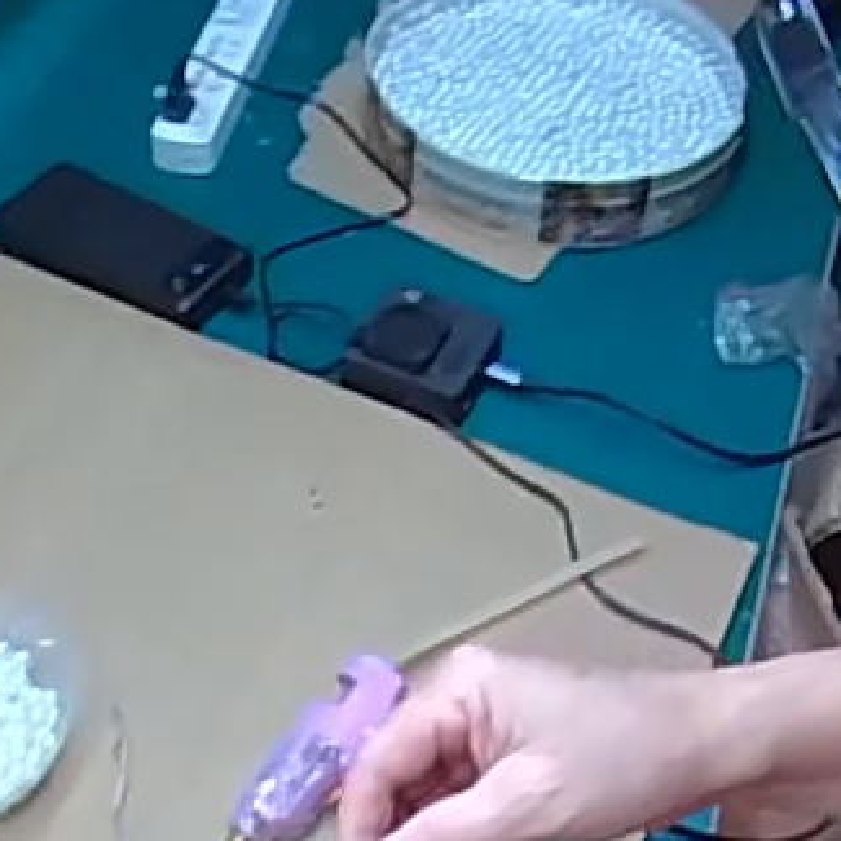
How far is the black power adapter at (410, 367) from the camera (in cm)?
86.3
